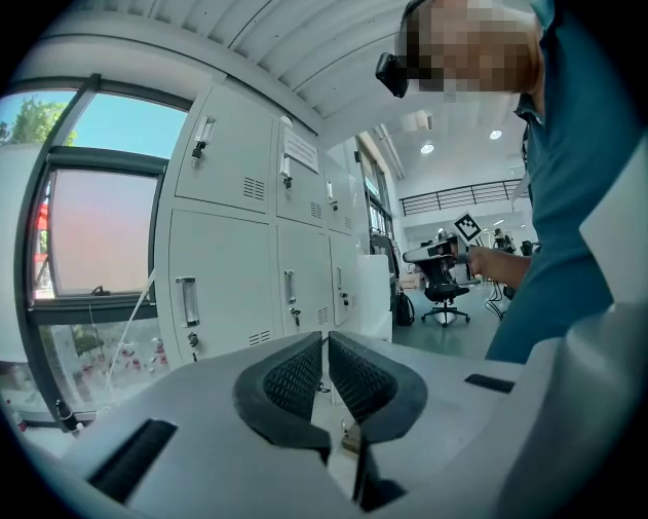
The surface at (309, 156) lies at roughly 66.3 centimetres from the camera.
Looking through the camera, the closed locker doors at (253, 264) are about 41.6 centimetres away.
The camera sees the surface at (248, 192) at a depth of 41.1 centimetres.
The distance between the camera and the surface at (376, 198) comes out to 422.9 centimetres.
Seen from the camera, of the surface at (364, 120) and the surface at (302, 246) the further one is the surface at (364, 120).
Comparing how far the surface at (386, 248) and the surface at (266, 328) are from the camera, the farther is the surface at (386, 248).
